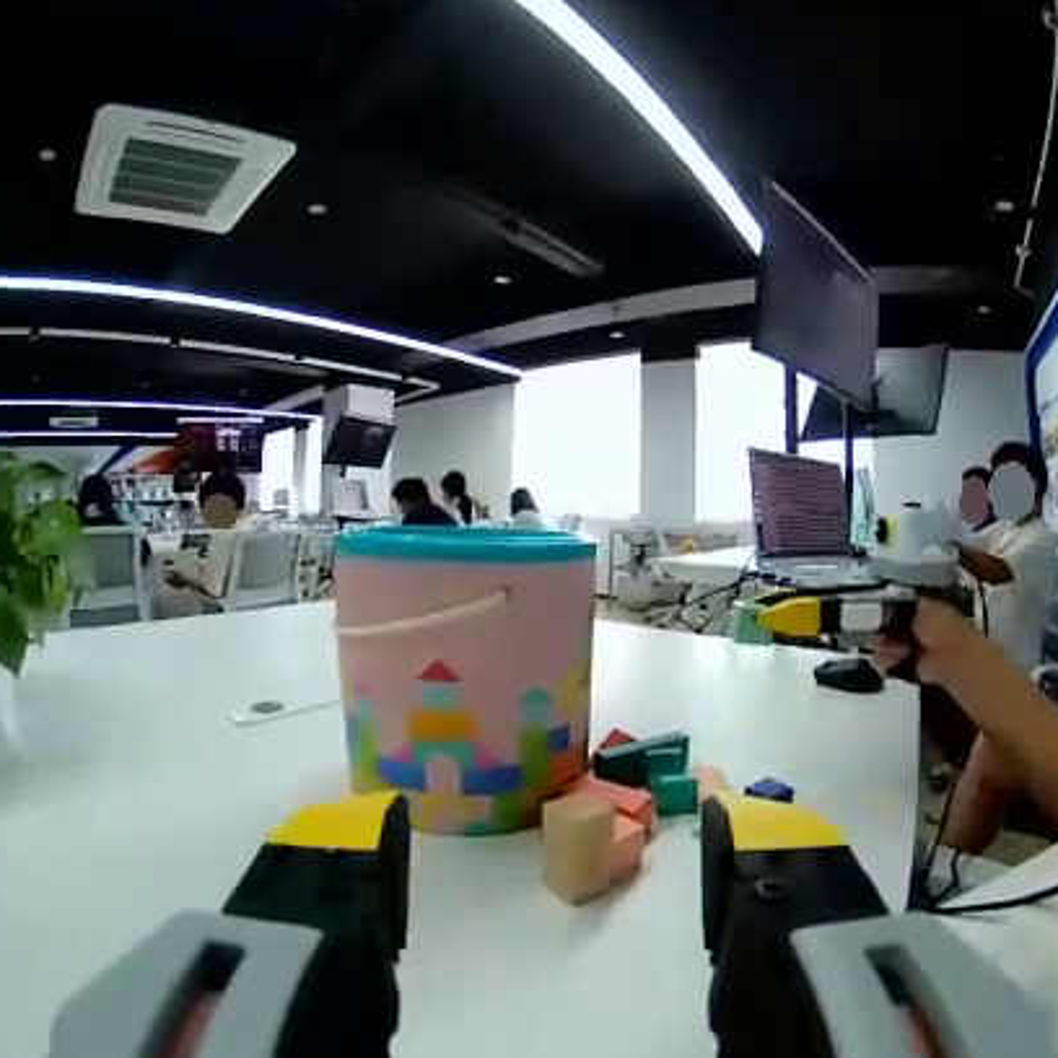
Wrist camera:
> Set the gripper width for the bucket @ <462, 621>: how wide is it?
0.18 meters.
